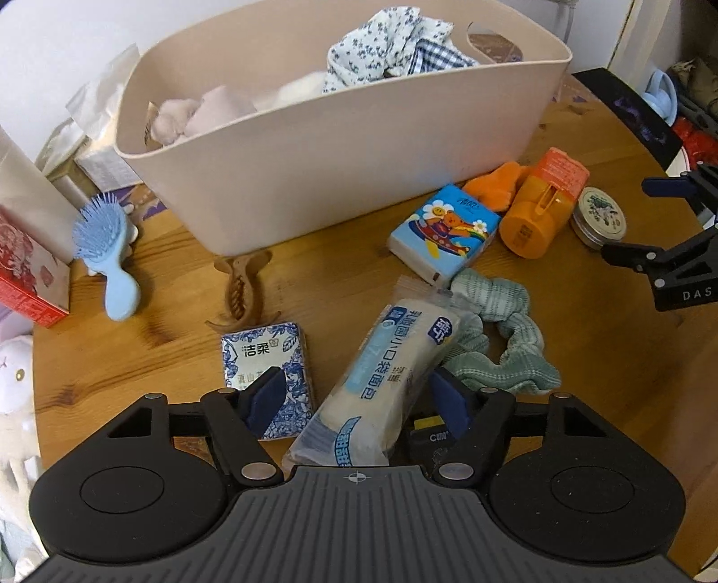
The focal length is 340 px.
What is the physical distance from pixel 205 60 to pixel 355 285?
0.816 feet

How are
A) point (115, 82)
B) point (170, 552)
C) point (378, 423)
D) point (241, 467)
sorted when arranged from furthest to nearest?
point (115, 82)
point (378, 423)
point (241, 467)
point (170, 552)

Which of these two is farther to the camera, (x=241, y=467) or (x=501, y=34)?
(x=501, y=34)

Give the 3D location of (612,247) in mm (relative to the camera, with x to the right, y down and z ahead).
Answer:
(186, -33, 189)

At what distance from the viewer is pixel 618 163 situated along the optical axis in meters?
0.26

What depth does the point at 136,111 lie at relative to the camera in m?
0.16

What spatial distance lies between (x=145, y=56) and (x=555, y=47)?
0.32 meters

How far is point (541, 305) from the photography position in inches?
8.13

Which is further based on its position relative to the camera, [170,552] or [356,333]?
[356,333]

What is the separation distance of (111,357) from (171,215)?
131mm

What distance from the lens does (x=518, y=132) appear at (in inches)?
7.74

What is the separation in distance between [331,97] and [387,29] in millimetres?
133

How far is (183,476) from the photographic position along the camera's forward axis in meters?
0.05

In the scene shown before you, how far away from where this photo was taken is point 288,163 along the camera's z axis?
0.504ft

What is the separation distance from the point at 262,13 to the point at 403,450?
351 mm

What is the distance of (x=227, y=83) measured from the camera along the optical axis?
10.21 inches

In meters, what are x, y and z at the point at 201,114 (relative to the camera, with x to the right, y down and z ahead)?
(-0.101, -0.117, 0.179)

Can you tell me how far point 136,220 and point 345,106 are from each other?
235 millimetres

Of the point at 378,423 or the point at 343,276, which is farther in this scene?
the point at 343,276

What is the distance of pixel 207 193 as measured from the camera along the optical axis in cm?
15.1

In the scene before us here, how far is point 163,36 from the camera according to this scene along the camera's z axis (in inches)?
9.84

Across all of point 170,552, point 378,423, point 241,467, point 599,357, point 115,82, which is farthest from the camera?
point 115,82

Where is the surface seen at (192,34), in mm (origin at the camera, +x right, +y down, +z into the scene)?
(-143, -226, 199)
